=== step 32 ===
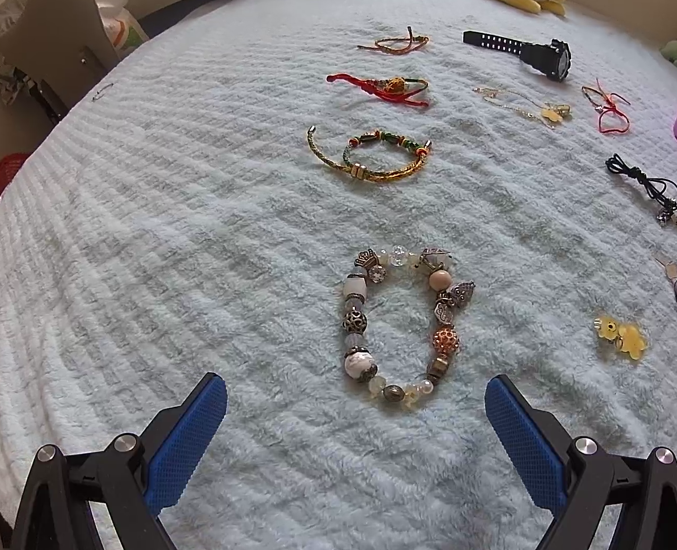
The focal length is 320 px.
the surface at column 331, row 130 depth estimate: 21 cm
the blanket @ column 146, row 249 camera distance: 17 cm
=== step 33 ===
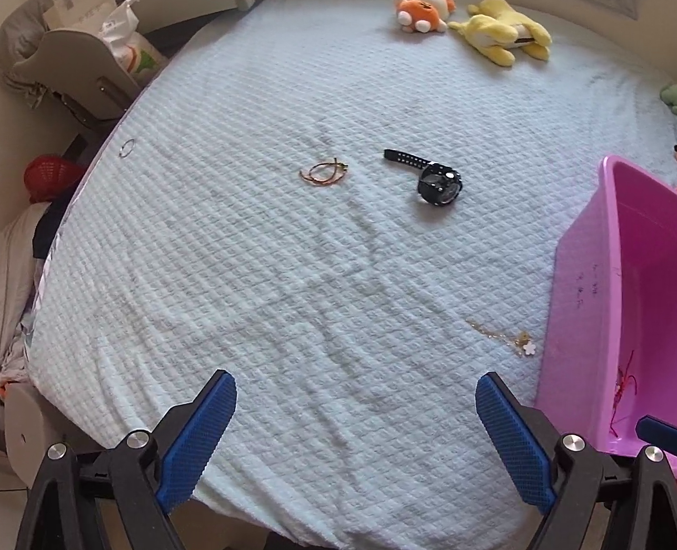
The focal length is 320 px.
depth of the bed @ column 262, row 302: 43 cm
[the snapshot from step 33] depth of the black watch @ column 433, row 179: 44 cm
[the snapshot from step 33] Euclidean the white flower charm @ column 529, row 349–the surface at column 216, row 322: 43 cm
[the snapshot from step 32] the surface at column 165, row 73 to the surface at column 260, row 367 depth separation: 22 cm
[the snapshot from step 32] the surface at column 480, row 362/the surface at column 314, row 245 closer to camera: The surface at column 480, row 362
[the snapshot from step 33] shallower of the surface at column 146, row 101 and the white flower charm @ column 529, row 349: The white flower charm @ column 529, row 349
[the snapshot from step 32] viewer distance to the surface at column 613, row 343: 11 cm
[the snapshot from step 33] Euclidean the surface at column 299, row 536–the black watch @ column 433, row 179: 53 cm
